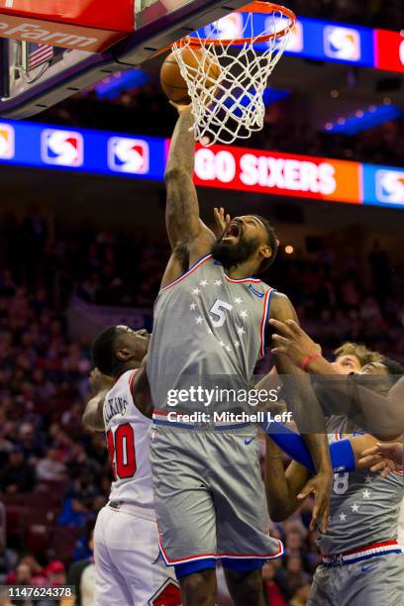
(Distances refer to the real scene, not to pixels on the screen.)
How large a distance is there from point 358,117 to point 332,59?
494 inches

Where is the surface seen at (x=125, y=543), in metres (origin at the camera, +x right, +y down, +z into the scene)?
(-0.33, 1.05, 7.15)

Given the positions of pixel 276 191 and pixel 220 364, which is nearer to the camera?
pixel 220 364

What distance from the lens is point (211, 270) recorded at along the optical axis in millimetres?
6353

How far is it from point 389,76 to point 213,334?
23418mm

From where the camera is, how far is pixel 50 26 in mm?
6650

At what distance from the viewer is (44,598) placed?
8.77 meters

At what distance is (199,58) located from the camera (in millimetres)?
7479

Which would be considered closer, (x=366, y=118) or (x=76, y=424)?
(x=76, y=424)

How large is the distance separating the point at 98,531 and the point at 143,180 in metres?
19.6

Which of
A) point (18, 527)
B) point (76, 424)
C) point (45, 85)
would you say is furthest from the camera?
point (76, 424)

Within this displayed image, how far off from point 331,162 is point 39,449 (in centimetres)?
495

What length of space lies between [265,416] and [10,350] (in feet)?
51.7

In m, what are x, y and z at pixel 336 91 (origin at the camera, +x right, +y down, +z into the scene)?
(2.53, -3.99, 31.03)

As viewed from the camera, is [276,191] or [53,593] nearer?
[53,593]

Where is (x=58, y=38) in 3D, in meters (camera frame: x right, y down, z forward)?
(-0.59, -1.09, 6.78)

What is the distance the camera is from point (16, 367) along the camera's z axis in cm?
2135

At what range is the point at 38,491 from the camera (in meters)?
17.4

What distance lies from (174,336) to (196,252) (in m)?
0.45

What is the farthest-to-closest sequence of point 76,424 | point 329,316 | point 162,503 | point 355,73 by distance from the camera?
point 355,73, point 329,316, point 76,424, point 162,503

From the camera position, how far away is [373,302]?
25.3 meters

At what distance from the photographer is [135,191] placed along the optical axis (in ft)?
93.9

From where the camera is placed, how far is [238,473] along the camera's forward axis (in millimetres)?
5979
